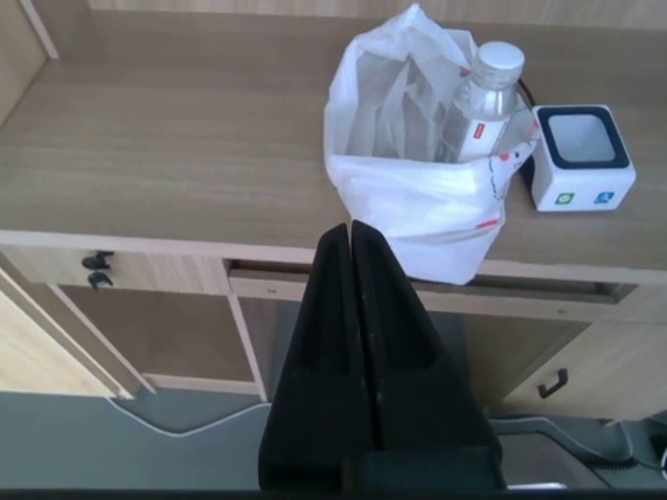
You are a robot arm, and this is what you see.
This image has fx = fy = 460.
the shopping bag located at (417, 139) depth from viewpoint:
52.1 centimeters
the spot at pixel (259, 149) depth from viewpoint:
50.4 centimeters
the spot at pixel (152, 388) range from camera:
92.7 centimeters
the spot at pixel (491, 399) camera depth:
88.8 centimeters
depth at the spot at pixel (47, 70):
57.1 centimeters
